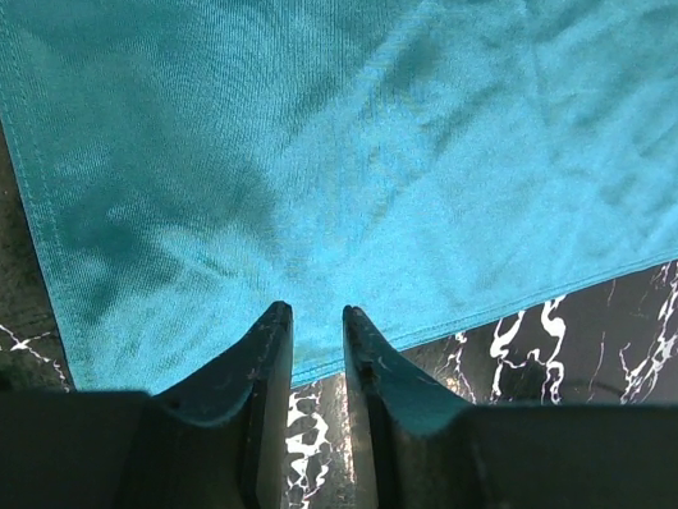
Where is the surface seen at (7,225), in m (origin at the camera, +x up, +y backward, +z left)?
(0.008, -0.139, 0.095)

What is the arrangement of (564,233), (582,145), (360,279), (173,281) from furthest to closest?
(564,233)
(582,145)
(360,279)
(173,281)

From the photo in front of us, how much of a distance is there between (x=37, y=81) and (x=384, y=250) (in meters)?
0.135

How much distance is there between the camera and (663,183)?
30.5cm

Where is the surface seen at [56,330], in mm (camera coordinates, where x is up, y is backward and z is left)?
(-25, -158, 91)

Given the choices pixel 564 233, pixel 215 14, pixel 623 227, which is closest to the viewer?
pixel 215 14

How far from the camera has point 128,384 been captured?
0.588 feet

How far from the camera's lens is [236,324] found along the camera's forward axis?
19.0 centimetres

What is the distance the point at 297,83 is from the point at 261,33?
0.064 feet

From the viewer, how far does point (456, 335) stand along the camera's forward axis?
263mm

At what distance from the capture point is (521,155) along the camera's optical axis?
231 millimetres

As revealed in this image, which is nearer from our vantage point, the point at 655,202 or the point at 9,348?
the point at 9,348

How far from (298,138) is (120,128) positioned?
5.8 centimetres

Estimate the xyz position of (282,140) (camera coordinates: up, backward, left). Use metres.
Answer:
(0.039, -0.170, 0.020)

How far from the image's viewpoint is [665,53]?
0.838 feet

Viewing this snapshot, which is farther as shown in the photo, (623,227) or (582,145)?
(623,227)

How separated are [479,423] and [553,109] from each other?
22.9 centimetres

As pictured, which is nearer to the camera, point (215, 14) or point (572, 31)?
point (215, 14)

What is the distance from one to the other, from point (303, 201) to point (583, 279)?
0.201 meters

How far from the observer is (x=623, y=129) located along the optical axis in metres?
0.262

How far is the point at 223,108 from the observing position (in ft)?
0.511

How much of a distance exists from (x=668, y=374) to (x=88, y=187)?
476 mm

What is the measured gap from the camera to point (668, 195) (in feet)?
1.027
